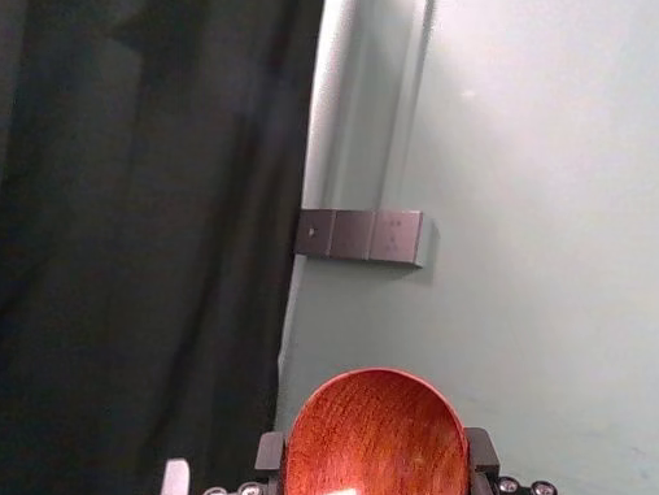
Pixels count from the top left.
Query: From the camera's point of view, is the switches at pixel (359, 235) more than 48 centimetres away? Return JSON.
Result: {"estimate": true}
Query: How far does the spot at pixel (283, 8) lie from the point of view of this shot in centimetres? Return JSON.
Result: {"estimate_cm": 99}
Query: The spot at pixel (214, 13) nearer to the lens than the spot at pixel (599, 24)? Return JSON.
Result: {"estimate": false}
